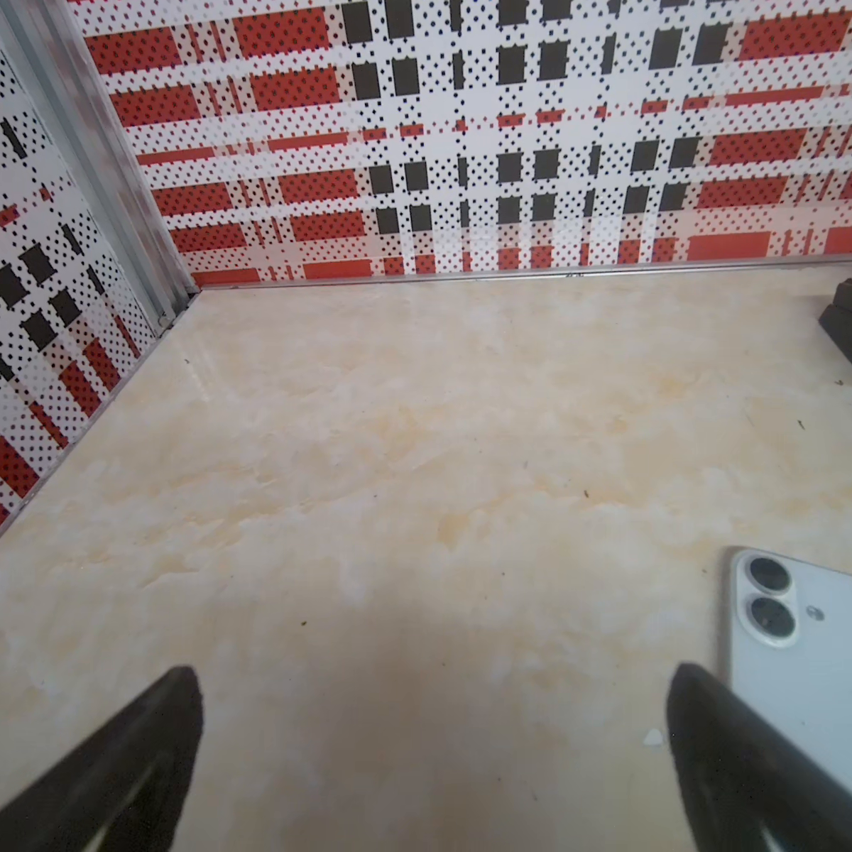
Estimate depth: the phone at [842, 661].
~175 millimeters

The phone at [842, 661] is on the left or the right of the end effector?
right

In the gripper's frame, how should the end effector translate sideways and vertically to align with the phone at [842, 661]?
151 millimeters right / 64 millimeters down

